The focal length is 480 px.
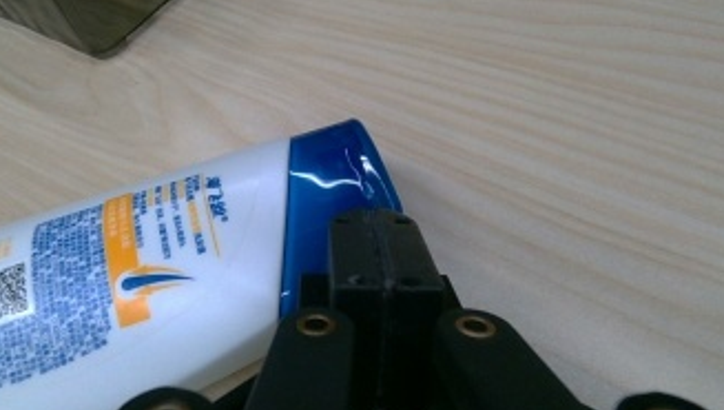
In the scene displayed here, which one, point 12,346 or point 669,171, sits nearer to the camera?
point 12,346

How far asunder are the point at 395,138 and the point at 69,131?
12.7 cm

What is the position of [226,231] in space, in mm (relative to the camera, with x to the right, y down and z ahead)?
(-33, 6, 114)

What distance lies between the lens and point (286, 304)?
11.0cm

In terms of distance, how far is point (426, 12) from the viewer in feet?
0.668

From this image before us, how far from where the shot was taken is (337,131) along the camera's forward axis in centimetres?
13.1

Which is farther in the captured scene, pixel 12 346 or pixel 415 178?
pixel 415 178

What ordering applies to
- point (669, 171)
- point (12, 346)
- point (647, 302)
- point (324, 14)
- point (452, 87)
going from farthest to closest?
point (324, 14), point (452, 87), point (669, 171), point (647, 302), point (12, 346)

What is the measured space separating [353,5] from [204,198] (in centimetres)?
13.0

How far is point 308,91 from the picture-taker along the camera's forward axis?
0.184 meters

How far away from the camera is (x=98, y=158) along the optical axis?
0.566 ft

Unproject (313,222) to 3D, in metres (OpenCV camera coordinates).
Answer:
(-0.011, 0.004, 0.106)

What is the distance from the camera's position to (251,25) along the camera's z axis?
0.678 ft

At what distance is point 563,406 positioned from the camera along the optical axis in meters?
0.056

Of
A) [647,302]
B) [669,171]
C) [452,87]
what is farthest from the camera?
[452,87]

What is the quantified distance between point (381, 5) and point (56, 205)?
152 mm

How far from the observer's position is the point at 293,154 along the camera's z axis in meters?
0.126

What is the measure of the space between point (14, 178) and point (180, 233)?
10.6 cm

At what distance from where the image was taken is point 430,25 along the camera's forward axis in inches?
7.84

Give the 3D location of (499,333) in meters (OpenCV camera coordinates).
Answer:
(0.019, 0.018, 0.070)

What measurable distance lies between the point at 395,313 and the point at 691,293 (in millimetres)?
103

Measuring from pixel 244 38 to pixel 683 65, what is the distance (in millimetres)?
166

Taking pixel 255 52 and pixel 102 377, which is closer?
pixel 102 377
